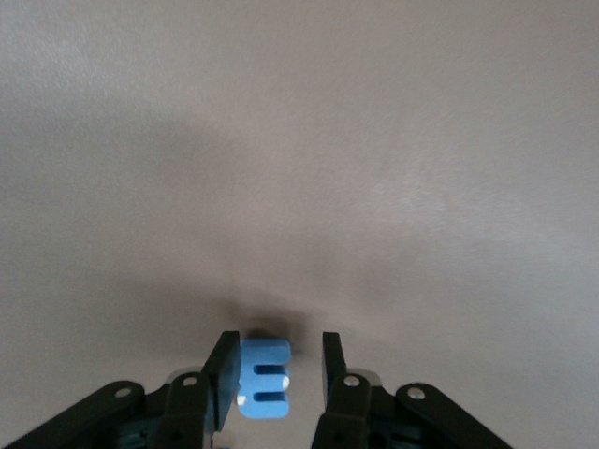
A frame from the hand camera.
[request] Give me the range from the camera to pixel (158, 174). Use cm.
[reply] Roughly 15.5 cm.
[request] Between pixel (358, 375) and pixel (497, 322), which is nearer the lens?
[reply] Closer: pixel (358, 375)
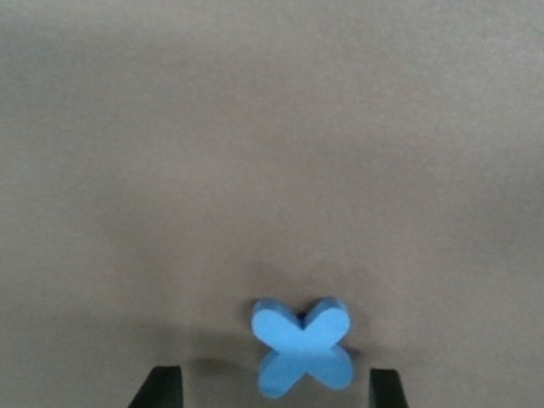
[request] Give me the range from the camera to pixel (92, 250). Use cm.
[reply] Roughly 15.9 cm.
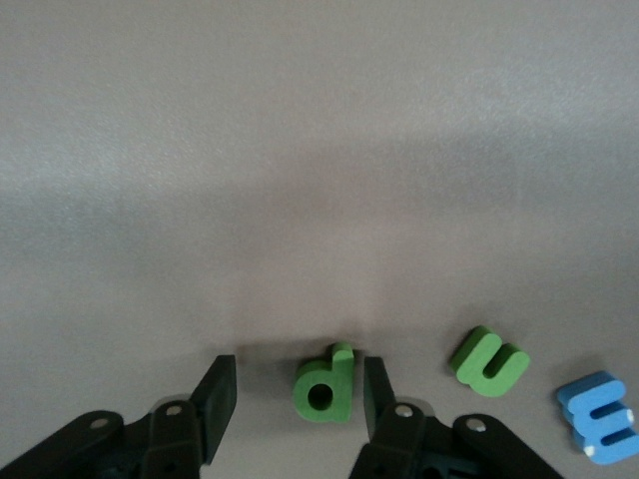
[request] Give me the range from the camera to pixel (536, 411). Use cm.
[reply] Roughly 16.7 cm.
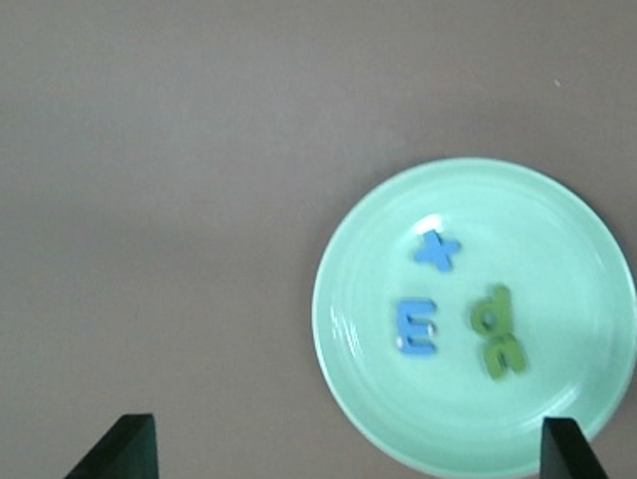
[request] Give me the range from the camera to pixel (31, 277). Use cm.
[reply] Roughly 50.7 cm.
